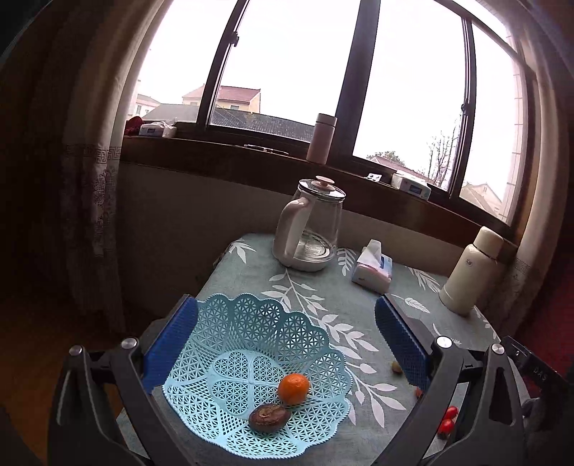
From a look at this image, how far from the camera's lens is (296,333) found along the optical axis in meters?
0.291

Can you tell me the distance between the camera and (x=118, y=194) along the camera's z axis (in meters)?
0.719

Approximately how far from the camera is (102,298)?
705mm

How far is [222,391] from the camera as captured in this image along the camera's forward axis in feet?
0.654

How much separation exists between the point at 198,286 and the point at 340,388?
0.746 metres

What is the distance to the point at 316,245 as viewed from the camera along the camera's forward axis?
0.522 m

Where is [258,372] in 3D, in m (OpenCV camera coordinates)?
(-0.033, 0.174, 0.241)

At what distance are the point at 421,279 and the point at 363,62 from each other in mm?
815

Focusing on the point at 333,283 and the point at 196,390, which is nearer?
the point at 196,390

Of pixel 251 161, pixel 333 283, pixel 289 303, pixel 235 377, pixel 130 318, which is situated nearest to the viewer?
pixel 235 377

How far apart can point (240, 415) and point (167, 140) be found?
792 millimetres

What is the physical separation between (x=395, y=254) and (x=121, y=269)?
119.8 centimetres

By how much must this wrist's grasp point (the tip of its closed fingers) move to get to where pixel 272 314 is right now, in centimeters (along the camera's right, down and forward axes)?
(-1.8, 7.7, 17.0)

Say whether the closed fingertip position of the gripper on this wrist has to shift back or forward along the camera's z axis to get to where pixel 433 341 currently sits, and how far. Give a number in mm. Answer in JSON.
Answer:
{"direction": "back", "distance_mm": 67}

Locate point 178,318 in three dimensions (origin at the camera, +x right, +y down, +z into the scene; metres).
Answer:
(-0.049, 0.038, 0.088)

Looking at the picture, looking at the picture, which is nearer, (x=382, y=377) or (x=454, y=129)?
(x=382, y=377)

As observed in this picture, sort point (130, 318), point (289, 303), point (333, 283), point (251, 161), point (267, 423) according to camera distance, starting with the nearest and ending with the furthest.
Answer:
point (267, 423) → point (289, 303) → point (333, 283) → point (251, 161) → point (130, 318)

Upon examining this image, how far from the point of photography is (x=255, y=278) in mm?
419

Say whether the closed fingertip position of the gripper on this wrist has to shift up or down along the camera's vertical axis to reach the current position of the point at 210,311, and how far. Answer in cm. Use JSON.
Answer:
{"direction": "down", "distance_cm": 6.3}

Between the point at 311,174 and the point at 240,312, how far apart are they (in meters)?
0.491

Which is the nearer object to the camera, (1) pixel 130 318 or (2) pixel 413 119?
(2) pixel 413 119

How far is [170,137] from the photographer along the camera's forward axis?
698mm

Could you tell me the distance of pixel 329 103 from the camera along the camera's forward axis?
0.715 metres

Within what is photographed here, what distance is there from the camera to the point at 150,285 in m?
0.861

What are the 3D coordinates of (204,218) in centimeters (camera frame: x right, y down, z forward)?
(-27.8, -5.7, 72.7)

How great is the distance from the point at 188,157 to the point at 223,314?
58.5 cm

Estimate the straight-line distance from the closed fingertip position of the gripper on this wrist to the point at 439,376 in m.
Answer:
0.098
